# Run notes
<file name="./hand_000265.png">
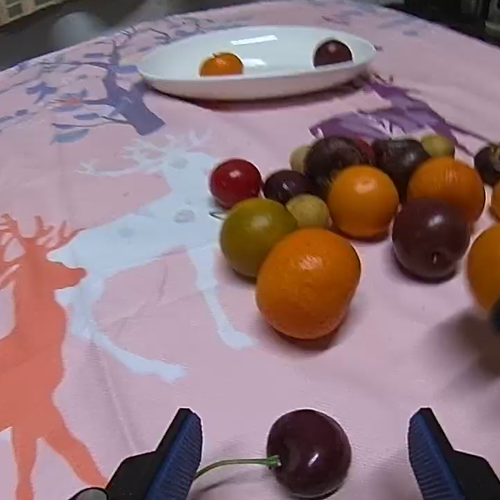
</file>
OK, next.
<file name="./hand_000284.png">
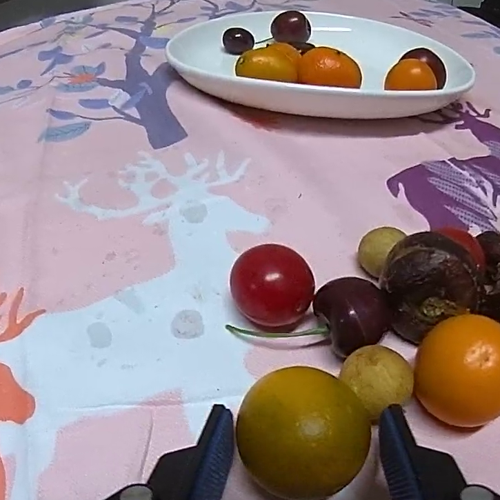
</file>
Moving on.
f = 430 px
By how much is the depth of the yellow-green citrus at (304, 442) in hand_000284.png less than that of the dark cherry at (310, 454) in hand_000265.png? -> 2.4cm
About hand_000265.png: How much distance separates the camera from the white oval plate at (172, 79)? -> Approx. 31.8cm
